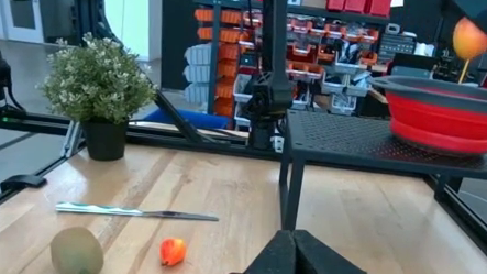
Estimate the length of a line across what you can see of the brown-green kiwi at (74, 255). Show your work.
Physical span ≈ 5.0 cm
Edges: (51, 255), (102, 255)
Span in pixels = 102 - 51 = 51 px
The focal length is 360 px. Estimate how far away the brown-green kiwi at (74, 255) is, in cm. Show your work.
Distance = focal length * physical span / span in pixels = 360 * 5.0 / 51 = 35.3 cm
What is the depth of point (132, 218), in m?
0.503
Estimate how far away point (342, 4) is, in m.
2.072
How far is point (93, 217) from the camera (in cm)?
49.5
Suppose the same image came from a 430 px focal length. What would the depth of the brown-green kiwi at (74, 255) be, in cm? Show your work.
Distance = focal length * physical span / span in pixels = 430 * 5.0 / 51 = 42.2 cm
